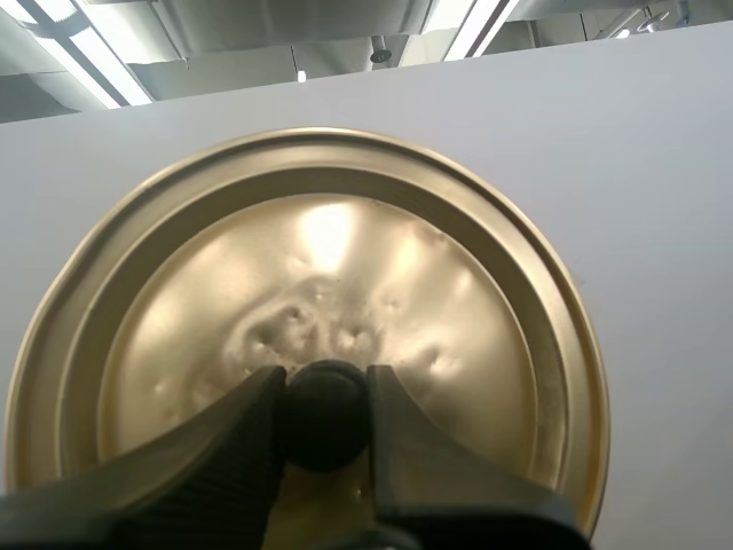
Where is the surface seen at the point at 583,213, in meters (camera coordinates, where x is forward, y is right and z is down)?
(0.446, 0.210, -0.061)

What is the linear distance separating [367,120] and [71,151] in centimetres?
26.9

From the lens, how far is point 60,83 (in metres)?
1.346

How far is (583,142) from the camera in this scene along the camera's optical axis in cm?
46.1

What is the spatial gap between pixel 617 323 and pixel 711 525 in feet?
0.759

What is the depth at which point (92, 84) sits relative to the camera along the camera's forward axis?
53.71 inches

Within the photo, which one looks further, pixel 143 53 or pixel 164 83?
pixel 164 83

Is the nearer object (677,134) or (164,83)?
(677,134)

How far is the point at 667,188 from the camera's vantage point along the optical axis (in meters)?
0.460

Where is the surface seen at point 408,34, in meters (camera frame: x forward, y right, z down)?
(1.513, 0.115, -0.817)

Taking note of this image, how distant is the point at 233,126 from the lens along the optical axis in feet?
1.375

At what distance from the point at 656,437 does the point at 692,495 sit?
0.073 m

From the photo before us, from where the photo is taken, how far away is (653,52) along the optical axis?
1.588 feet

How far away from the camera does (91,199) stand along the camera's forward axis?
39.3cm

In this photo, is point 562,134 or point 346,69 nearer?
point 562,134

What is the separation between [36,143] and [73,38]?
1.026 m

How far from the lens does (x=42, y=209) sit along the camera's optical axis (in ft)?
1.273
